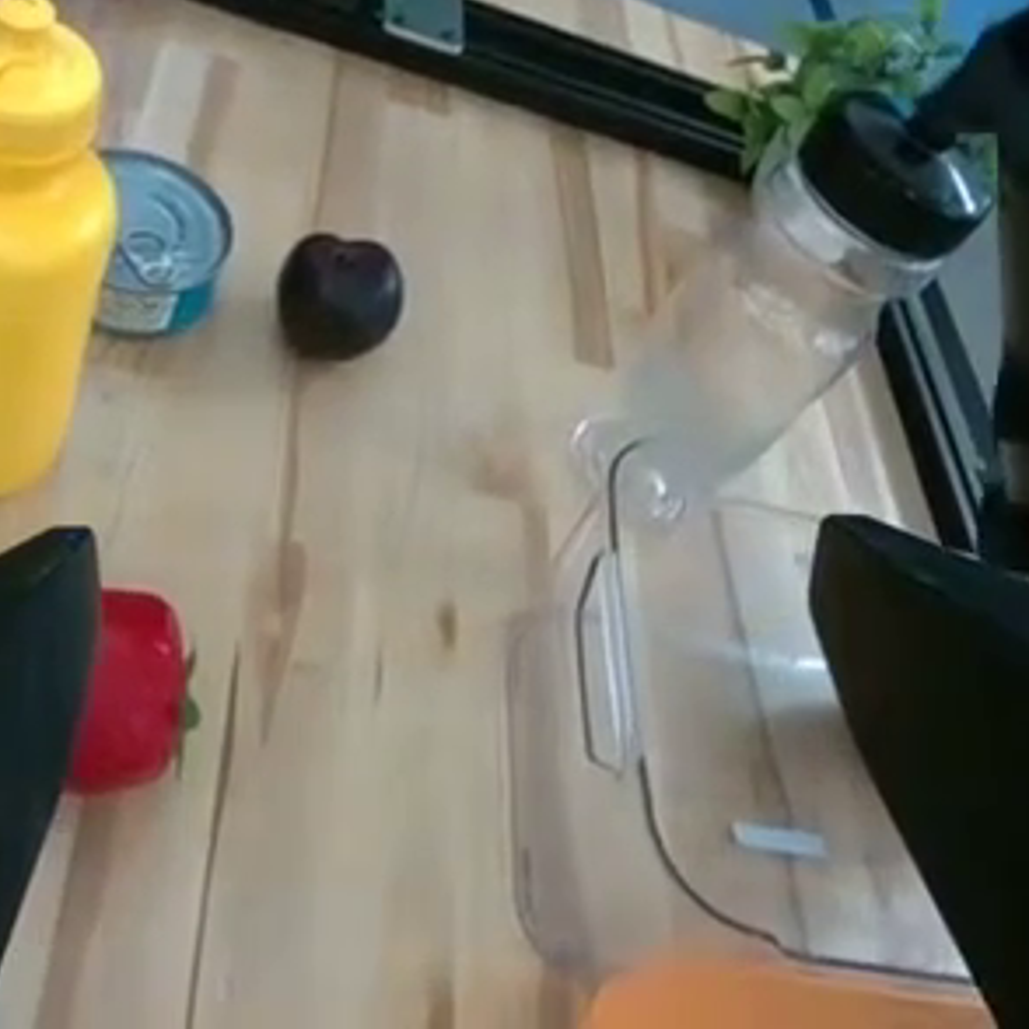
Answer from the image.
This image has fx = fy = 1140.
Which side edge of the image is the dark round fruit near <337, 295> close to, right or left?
left

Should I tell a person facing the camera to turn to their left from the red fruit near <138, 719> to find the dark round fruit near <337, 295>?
yes

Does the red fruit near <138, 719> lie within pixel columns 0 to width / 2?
yes

